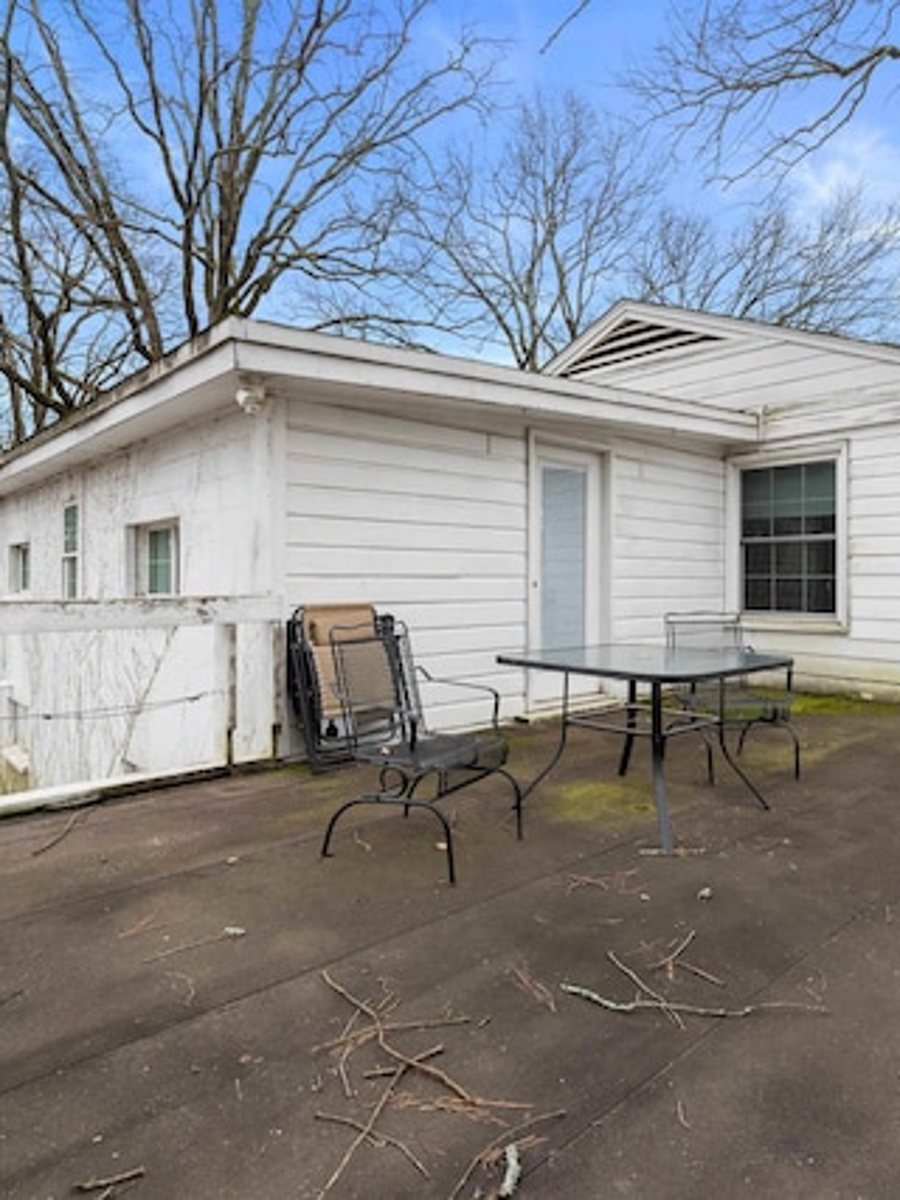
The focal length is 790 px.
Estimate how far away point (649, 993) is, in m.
2.047
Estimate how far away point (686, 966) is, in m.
2.182
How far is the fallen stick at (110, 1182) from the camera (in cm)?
137.5
